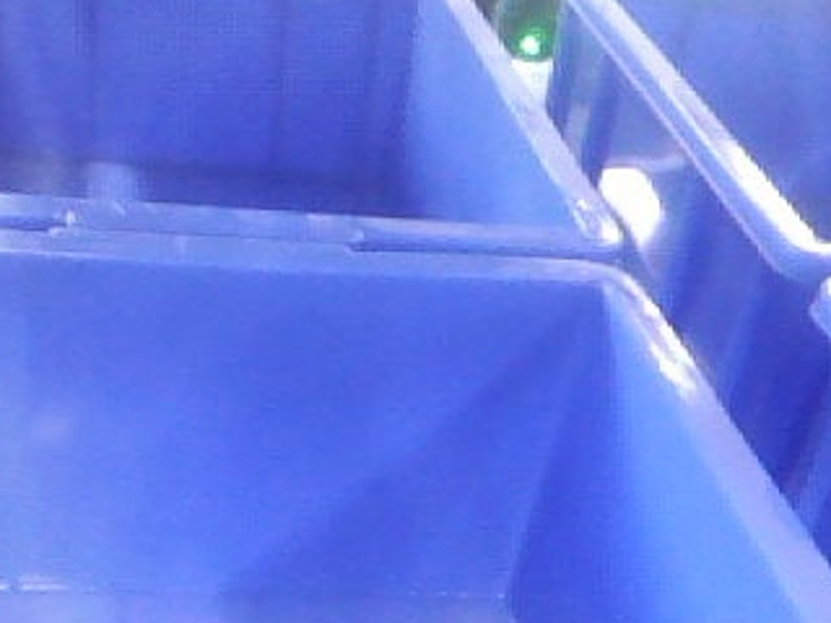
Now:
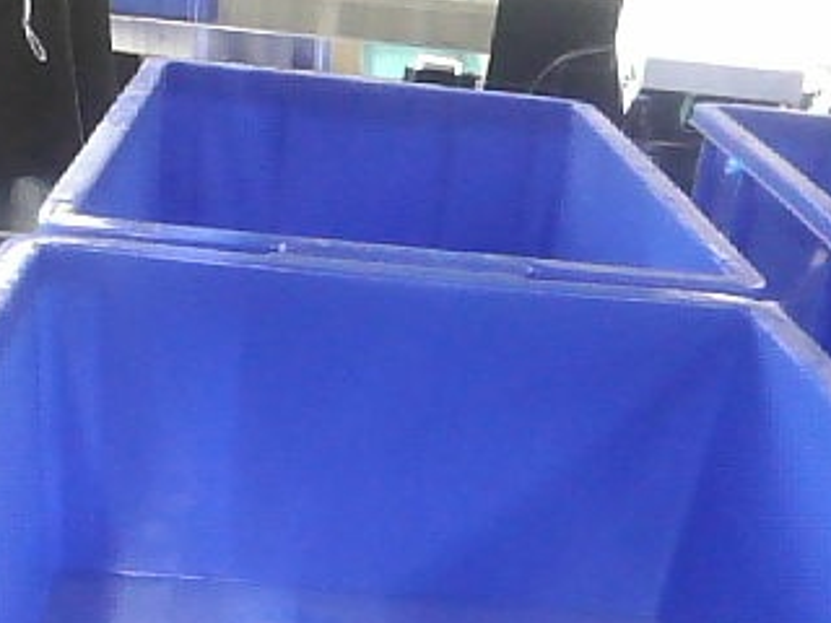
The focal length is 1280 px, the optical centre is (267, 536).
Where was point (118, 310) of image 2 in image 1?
out of view
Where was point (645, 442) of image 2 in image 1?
[491, 424]
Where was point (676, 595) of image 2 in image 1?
[527, 581]
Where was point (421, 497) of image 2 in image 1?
[249, 491]
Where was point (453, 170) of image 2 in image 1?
[290, 38]
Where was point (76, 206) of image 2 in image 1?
out of view
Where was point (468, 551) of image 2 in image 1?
[303, 544]
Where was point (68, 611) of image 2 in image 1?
out of view
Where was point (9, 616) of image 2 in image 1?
out of view
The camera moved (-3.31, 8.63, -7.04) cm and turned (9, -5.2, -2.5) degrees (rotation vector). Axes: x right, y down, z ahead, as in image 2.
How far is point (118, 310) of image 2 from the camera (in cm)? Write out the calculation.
Same point in image 1: out of view, so can't triangulate
Depth ≈ 57.5 cm
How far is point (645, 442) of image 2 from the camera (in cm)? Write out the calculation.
Same point in image 1: (491, 424)
Lens distortion: small
With the camera's turn undone = (491, 424) rotated by (-9, 5.2, 2.5) degrees = (613, 638)
Disparity in y = 638 - 442 = 196 px
Pixels from centre = 638 - 536 = 102 px
Depth = (focal length * move down - pixels from centre * move ahead) / disparity = (1280 * 8.63 - 102 * (-7.04)) / 196 = (11046.4 - (-718.08)) / 196 = 11764.48 / 196 = 60.0 cm
